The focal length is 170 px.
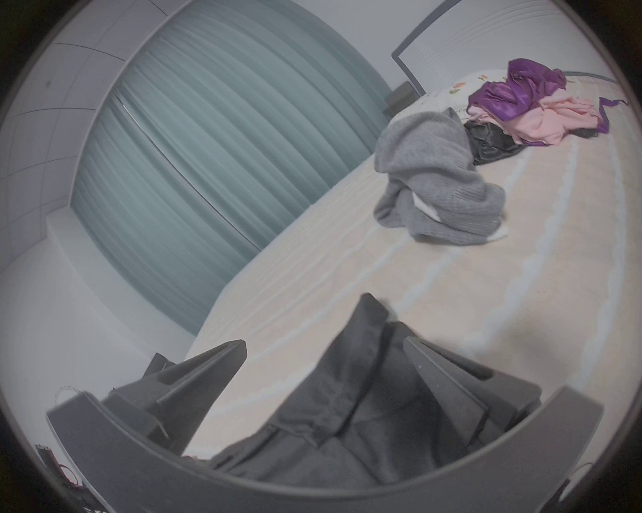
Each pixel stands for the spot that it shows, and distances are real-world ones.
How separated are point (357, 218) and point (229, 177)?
1.224m

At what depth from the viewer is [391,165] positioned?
204 mm

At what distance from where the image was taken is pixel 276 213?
52.22 inches

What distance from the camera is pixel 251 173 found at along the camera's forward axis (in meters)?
1.173

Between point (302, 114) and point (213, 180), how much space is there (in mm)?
837

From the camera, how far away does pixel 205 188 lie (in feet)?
3.837

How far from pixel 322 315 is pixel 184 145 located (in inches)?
64.33

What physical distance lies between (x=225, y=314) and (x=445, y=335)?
0.711m

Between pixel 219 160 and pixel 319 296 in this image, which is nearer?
pixel 319 296

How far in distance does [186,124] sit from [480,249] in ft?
5.806

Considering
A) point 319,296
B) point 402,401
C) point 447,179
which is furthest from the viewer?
point 319,296

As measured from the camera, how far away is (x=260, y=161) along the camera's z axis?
1143mm

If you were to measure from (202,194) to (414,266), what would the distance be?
5.080 feet

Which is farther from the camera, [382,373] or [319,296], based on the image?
[319,296]

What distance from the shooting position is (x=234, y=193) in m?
1.219

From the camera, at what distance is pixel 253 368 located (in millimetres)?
240

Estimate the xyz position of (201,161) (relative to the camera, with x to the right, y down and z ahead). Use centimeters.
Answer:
(-92.4, -74.3, 107.3)

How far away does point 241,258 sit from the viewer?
4.792 ft

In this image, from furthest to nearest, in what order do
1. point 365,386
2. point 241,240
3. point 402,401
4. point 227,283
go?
point 227,283
point 241,240
point 365,386
point 402,401

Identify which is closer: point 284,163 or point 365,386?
point 365,386

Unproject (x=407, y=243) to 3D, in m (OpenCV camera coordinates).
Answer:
(0.113, -0.017, 0.210)

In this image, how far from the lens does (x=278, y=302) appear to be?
35.6 cm

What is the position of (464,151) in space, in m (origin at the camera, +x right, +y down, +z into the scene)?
(0.190, -0.140, 0.165)
